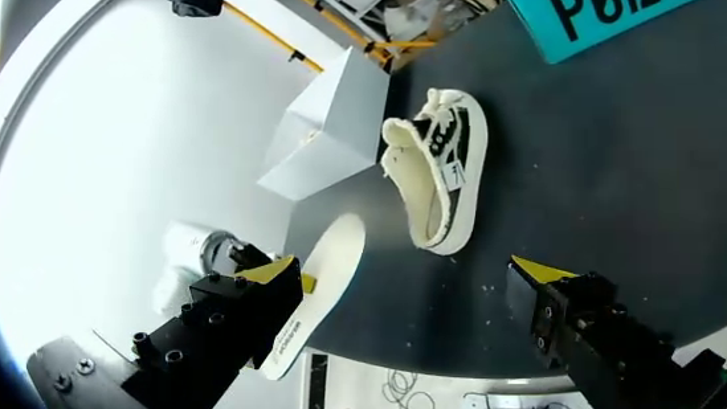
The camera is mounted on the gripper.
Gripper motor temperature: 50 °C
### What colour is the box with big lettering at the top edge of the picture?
Teal

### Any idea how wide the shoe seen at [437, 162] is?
13.8cm

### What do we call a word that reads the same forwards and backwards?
A word that reads the same in both directions is called a palindrome.

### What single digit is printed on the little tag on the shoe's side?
7

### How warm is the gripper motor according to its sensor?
The gripper motor is at 50 °C.

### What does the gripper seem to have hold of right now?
A shoe insole

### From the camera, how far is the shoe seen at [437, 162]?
33.9cm

